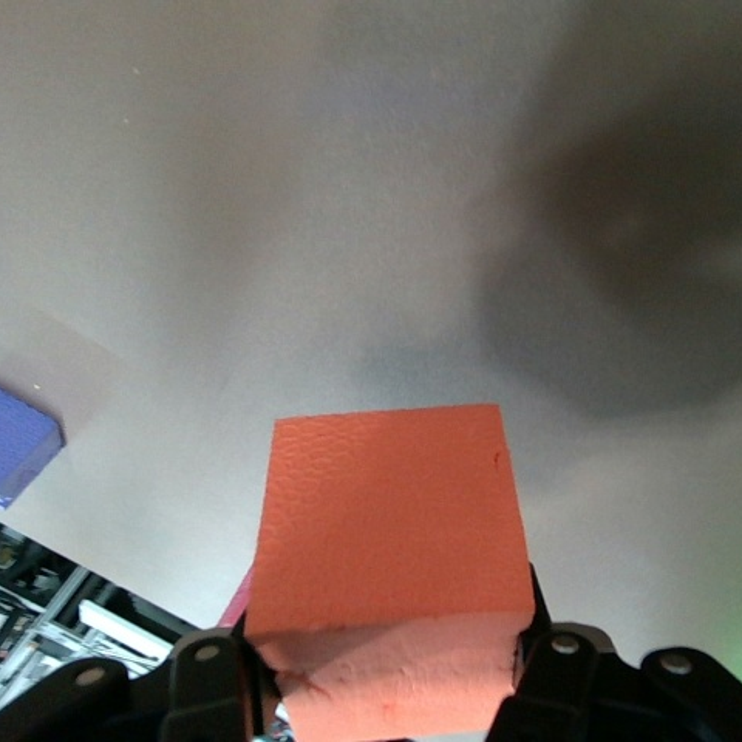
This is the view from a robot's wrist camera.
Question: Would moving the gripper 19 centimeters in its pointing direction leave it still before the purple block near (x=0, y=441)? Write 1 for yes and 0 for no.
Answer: 1

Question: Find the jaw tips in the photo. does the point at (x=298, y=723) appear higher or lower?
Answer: lower

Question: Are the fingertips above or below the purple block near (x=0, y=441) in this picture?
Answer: below

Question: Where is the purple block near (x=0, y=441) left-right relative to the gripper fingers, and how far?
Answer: 29.3 centimeters left

